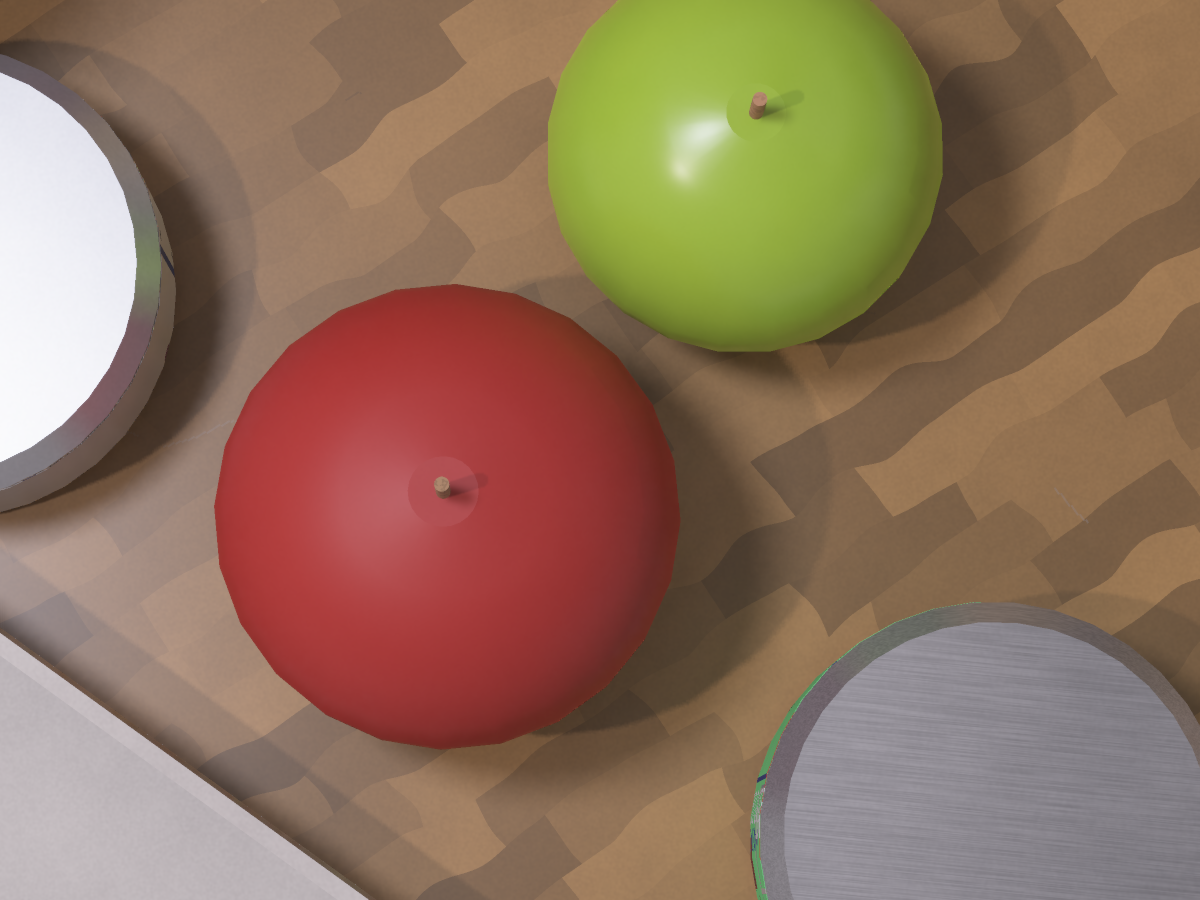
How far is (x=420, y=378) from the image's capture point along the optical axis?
58.2cm

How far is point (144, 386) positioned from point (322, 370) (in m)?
0.062

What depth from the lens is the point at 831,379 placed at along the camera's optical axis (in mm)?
657

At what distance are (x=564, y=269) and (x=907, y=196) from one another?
0.264 ft

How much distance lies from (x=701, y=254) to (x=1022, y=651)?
0.093 meters

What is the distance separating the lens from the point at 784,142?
595mm

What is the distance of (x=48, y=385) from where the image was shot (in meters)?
0.618

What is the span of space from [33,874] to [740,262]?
17.6 cm

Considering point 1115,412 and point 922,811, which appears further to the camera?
point 1115,412

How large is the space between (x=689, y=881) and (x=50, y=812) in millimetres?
120

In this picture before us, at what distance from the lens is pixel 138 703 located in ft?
2.120

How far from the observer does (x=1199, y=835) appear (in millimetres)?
612

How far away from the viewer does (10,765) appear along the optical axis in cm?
64.1

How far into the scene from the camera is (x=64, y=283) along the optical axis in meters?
0.621

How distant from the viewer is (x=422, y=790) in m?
0.645

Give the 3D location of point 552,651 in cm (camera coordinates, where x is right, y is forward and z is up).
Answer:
(-0.8, 58.5, -3.4)

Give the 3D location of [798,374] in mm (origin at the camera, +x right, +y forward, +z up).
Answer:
(38, 657, 14)

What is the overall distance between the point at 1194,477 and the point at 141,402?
20.1cm

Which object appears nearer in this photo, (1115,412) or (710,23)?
(710,23)

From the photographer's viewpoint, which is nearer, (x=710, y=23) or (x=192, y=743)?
(x=710, y=23)

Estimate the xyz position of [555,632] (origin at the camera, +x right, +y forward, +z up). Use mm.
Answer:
(-8, 584, -31)
